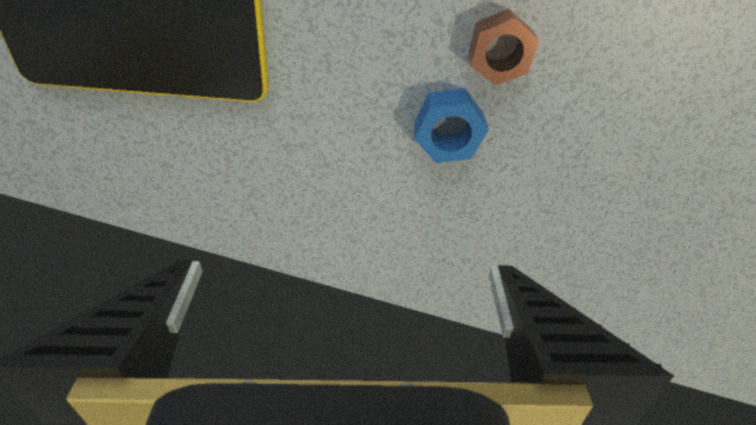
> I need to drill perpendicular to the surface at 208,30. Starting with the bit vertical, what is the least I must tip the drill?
0 degrees
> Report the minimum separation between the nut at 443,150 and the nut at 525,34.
0.6 inches
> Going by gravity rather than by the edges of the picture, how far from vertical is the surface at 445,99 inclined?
1 degree
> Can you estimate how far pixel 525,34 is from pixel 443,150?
3.1 inches
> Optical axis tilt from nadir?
40 degrees
